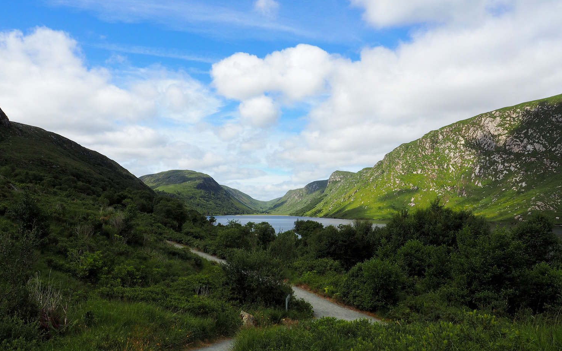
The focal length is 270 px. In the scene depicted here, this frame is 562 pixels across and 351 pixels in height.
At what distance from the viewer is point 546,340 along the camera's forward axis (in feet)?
11.2

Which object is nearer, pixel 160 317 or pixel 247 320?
pixel 160 317

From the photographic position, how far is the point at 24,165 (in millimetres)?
46713

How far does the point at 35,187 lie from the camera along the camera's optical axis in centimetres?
2960

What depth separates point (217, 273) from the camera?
1581cm

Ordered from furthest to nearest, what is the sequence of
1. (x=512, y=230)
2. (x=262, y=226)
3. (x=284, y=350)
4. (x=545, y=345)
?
(x=262, y=226) → (x=512, y=230) → (x=284, y=350) → (x=545, y=345)

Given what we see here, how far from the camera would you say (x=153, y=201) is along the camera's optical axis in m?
58.1

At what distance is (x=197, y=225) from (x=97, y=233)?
3506 centimetres

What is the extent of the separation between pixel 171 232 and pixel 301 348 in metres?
38.5

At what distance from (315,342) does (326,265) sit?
21.8m

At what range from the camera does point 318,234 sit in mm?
34587

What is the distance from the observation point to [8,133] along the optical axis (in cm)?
6043

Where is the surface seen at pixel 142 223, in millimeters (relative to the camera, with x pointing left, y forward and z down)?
(18065, 35417, 6420)

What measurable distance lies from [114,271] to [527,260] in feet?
98.6

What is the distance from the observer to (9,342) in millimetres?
4505

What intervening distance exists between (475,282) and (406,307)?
16.6 feet

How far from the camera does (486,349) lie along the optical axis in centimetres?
322

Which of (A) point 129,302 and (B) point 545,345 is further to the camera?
(A) point 129,302

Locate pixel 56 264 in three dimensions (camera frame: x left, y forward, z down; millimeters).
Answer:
(10830, 12984, 4342)

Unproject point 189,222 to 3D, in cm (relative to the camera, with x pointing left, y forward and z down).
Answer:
(1811, 5370, 943)

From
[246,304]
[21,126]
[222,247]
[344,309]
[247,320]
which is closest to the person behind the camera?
[247,320]

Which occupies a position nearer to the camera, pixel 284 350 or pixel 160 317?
pixel 284 350

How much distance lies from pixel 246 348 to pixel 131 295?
693 centimetres
